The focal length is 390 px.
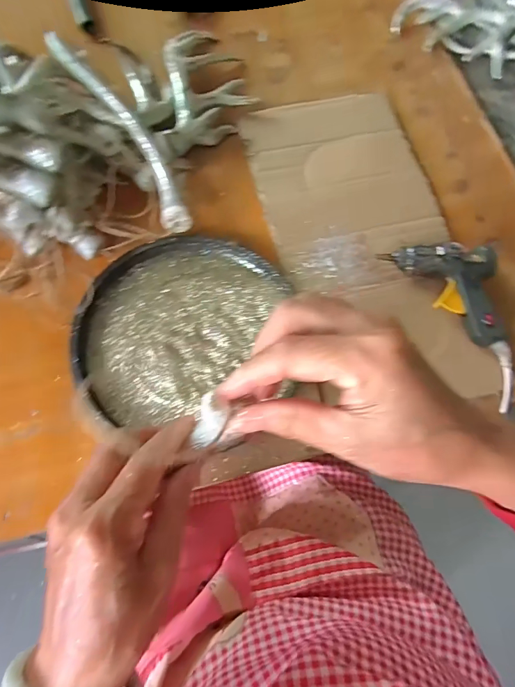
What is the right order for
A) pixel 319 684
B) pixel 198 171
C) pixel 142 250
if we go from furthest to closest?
pixel 198 171 > pixel 142 250 > pixel 319 684

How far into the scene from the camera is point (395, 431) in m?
0.17

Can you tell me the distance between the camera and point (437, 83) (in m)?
0.56

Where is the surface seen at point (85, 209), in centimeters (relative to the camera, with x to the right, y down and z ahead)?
(-17.5, -13.7, 39.8)

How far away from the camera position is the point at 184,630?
345 mm

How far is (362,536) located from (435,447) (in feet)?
0.97

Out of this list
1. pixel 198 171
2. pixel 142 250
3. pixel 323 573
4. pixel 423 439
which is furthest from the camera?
pixel 198 171

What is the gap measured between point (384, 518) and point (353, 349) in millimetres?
345

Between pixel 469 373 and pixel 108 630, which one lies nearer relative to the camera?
pixel 108 630

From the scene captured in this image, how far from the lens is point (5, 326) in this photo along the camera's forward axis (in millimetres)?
395

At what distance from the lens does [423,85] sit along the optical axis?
1.829 feet

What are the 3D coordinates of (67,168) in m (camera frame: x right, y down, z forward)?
(-0.187, -0.172, 0.384)

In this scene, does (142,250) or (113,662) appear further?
(142,250)

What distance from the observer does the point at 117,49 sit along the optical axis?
0.51m

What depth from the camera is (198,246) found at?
44.7 cm

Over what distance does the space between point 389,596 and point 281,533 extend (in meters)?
0.12

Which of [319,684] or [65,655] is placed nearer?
[65,655]

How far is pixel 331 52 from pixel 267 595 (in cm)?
70.8

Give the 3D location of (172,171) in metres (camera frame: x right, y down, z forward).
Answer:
(-0.095, -0.192, 0.436)

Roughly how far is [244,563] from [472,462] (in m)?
0.28

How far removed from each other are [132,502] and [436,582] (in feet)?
1.25

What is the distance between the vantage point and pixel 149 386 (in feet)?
1.28

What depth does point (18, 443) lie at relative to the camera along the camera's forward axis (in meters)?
0.37
